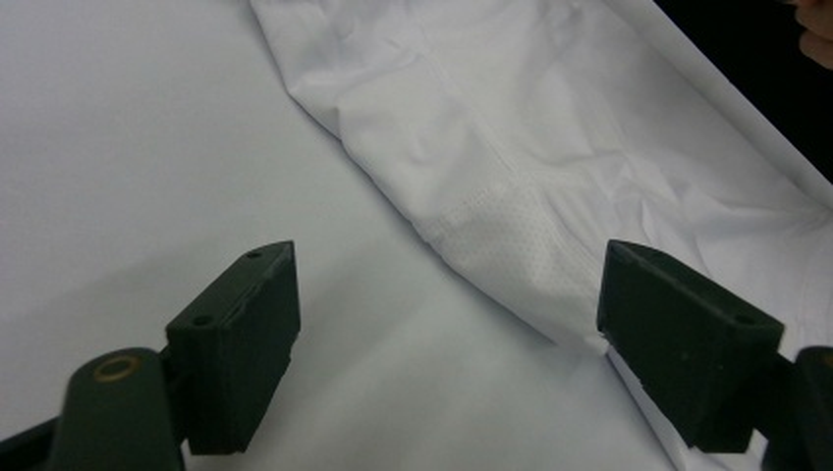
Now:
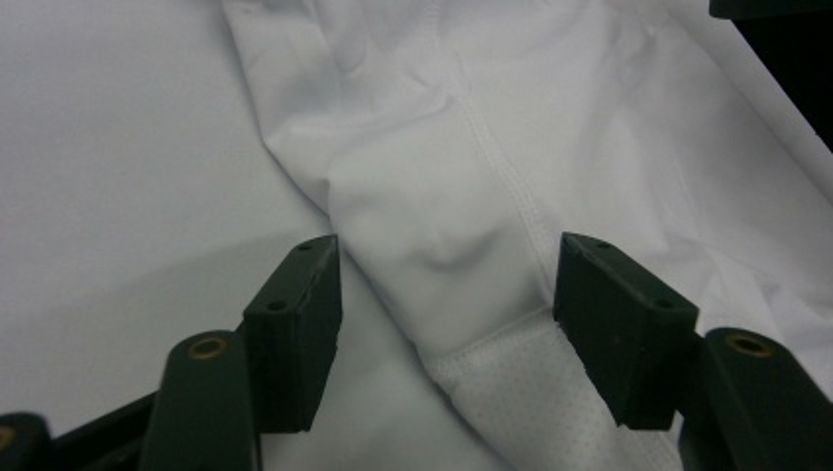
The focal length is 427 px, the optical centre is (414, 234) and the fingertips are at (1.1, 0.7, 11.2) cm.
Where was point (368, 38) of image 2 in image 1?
[355, 15]
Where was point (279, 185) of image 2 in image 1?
[301, 121]
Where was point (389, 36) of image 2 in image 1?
[370, 14]
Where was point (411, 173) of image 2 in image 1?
[397, 100]
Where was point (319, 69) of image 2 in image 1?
[322, 38]
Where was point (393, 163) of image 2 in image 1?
[383, 94]
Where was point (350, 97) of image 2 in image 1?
[346, 56]
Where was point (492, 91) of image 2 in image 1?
[453, 48]
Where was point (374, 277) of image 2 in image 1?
[375, 174]
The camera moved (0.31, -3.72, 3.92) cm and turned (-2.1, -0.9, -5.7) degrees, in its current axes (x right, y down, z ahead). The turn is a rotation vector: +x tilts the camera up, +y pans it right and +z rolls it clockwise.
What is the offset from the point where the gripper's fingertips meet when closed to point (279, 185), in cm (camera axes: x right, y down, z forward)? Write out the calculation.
In image 1: (301, 121)
Lens distortion: small
Corrected for the turn = (301, 121) rotated by (2.1, 0.9, 5.7) degrees = (320, 94)
Shift in y = 94 - 185 = -91 px
Pixels from centre = 94 - 234 = -140 px
Depth = (focal length × move down - pixels from centre × move ahead) / shift = (427 × (-3.72) - (-140) × 3.92) / (-91) = (-1588.44 - (-548.8)) / (-91) = -1039.64 / (-91) = 11.4 cm
Right of the camera = (x - centre x) × depth / focal length = (279 - 414) × 11.4 / 427 = -3.6 cm
Down from the camera = (y - centre y) × depth / focal length = (185 - 234) × 11.4 / 427 = -1.3 cm
Offset = (right, down, depth) - fingertips = (-3.6, -1.3, 11.4) - (1.1, 0.7, 11.2) = (-4.7, -2.0, 0.2) cm
If I closed now, would that point be between the fingertips? no
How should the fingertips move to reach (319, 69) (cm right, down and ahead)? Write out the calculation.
In image 1: (322, 38)
Lens distortion: small
Corrected for the turn = (322, 38) rotated by (2.1, 0.9, 5.7) degrees = (348, 11)
Shift in y = 11 - 69 = -58 px
Pixels from centre = 11 - 234 = -223 px
Depth = (focal length × move down - pixels from centre × move ahead) / shift = (427 × (-3.72) - (-223) × 3.92) / (-58) = (-1588.44 - (-874.16)) / (-58) = -714.28 / (-58) = 12.3 cm
Right of the camera = (x - centre x) × depth / focal length = (319 - 414) × 12.3 / 427 = -2.7 cm
Down from the camera = (y - centre y) × depth / focal length = (69 - 234) × 12.3 / 427 = -4.8 cm
Offset = (right, down, depth) - fingertips = (-2.7, -4.8, 12.3) - (1.1, 0.7, 11.2) = (-3.8, -5.5, 1.1) cm
If I closed now, would that point be between the fingertips? no
